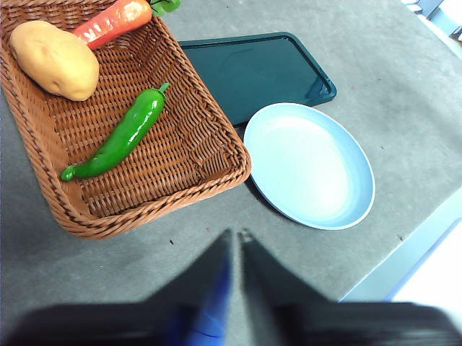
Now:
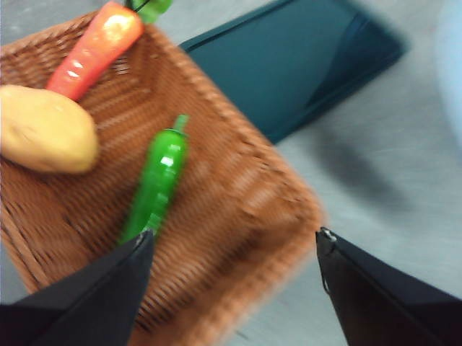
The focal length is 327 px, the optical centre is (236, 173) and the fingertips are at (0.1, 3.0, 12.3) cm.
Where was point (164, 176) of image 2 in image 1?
[143, 117]
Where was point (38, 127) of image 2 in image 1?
[62, 53]
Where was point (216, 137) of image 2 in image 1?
[186, 104]
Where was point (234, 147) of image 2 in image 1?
[198, 112]
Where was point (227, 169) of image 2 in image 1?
[188, 128]
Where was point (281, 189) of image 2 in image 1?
[225, 145]
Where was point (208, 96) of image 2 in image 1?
[187, 74]
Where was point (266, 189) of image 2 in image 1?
[214, 144]
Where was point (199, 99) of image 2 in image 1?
[180, 75]
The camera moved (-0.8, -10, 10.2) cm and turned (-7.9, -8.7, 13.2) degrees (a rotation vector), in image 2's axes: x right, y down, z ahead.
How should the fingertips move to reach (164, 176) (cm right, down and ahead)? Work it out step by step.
Same point in image 1: (143, 117)
Lens distortion: small
With the camera's turn undone = (143, 117) rotated by (7.9, 8.7, -13.2) degrees = (177, 90)
Shift in y = 90 − 176 = -86 px
Pixels from centre = 90 − 173 = -83 px
Depth = (focal length × move down − pixels from centre × move ahead) ÷ shift = (327 × (-10) − (-83) × 10.2) ÷ (-86) = (-3270 − (-846.6)) ÷ (-86) = -2423.4 ÷ (-86) = 28.2 cm
Right of the camera = (x − centre x) × depth ÷ focal length = (164 − 236) × 28.2 ÷ 327 = -6.2 cm
Down from the camera = (y − centre y) × depth ÷ focal length = (176 − 173) × 28.2 ÷ 327 = 0.3 cm
From the fingertips = (right, down, depth) − fingertips = (-6.2, 0.3, 28.2) − (0.1, 3.0, 12.3) = (-6.3, -2.7, 15.9) cm
Between the fingers? no
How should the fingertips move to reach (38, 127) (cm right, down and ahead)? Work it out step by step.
Same point in image 1: (62, 53)
Lens distortion: small
With the camera's turn undone = (62, 53) rotated by (7.9, 8.7, -13.2) degrees = (87, 48)
Shift in y = 48 − 127 = -79 px
Pixels from centre = 48 − 173 = -125 px
Depth = (focal length × move down − pixels from centre × move ahead) ÷ shift = (327 × (-10) − (-125) × 10.2) ÷ (-79) = (-3270 − (-1275)) ÷ (-79) = -1995 ÷ (-79) = 25.3 cm
Right of the camera ≈ -15.2 cm
Down from the camera ≈ -3.5 cm
From the fingertips = (right, down, depth) − fingertips = (-15.2, -3.5, 25.3) − (0.1, 3.0, 12.3) = (-15.3, -6.5, 13.0) cm
Between the fingers? no
